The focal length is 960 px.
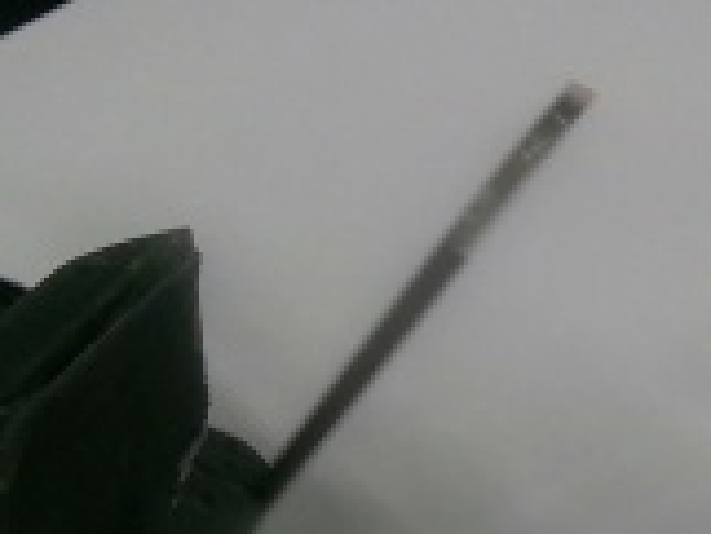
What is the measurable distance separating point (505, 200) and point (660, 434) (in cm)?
11.7

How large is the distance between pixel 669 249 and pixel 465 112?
0.373 ft

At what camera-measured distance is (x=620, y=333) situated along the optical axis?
321 millimetres

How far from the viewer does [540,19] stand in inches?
17.56

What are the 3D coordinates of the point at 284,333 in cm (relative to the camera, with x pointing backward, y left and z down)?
(-34.6, 2.3, 2.3)

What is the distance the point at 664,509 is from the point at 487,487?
0.053m

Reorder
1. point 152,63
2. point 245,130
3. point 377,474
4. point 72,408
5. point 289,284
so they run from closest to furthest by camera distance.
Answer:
point 72,408
point 377,474
point 289,284
point 245,130
point 152,63

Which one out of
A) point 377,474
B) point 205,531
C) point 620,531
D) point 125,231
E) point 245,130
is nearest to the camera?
point 205,531

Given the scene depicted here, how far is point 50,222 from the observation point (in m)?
0.404

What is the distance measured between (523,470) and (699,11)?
257 millimetres

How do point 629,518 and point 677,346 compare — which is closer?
point 629,518

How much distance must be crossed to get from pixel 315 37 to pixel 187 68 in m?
0.061

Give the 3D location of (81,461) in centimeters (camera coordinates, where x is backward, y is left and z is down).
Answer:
(-7.5, 2.0, 1.4)

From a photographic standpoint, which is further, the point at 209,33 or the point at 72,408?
the point at 209,33

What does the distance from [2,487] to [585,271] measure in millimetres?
295

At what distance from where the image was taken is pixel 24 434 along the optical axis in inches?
2.68

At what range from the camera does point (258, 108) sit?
43.3 centimetres

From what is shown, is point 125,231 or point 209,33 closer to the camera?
point 125,231

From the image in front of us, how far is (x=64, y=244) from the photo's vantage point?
39.4 centimetres

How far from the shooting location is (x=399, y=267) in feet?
1.174

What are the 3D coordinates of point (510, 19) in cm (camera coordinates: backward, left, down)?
(-44.9, -7.4, -11.8)

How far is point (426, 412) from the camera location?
31.4 centimetres

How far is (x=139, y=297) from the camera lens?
8.5 centimetres
